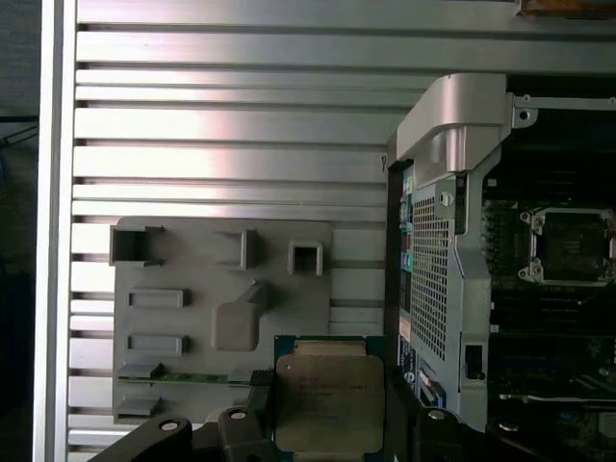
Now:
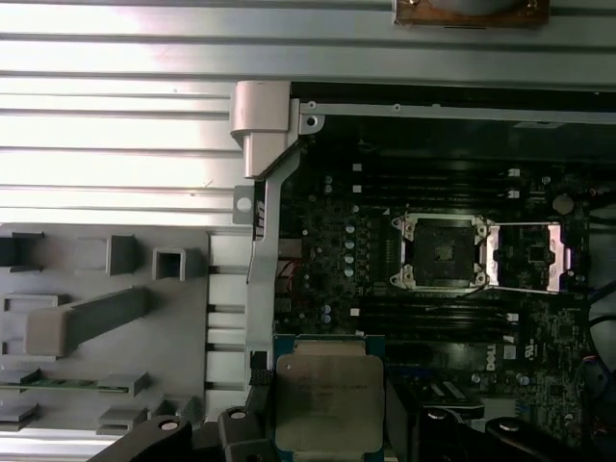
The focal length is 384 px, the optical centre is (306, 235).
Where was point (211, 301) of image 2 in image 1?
[333, 296]
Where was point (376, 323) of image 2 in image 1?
[504, 317]
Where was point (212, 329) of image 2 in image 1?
[334, 324]
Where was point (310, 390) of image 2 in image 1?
moved
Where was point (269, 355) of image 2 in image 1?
[485, 349]
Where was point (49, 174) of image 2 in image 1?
[166, 167]
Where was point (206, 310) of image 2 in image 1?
[329, 304]
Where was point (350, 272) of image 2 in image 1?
hidden
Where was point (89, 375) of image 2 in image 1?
[213, 370]
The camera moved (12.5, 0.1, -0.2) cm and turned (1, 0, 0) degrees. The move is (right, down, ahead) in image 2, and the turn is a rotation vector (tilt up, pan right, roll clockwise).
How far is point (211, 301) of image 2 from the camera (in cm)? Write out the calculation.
In image 1: (333, 296)
Lens distortion: small
Corrected for the turn = (333, 296) rotated by (-1, 0, 0) degrees = (333, 303)
Shift in x = 333 − 211 = 122 px
Pixels from centre = 333 − 306 = 27 px
Depth = (focal length × move right − pixels from centre × move ahead) ÷ shift = (384 × 12.5 − 27 × (-0.2)) ÷ 122 = (4800 − (-5.4)) ÷ 122 = 4805.4 ÷ 122 = 39.4 cm
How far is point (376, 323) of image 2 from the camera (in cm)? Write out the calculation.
In image 1: (504, 317)
Lens distortion: small
Corrected for the turn = (504, 317) rotated by (-1, 0, 0) degrees = (505, 324)
Shift in x = 505 − 376 = 129 px
Pixels from centre = 505 − 306 = 199 px
Depth = (focal length × move right − pixels from centre × move ahead) ÷ shift = (384 × 12.5 − 199 × (-0.2)) ÷ 129 = (4800 − (-39.8)) ÷ 129 = 4839.8 ÷ 129 = 37.5 cm
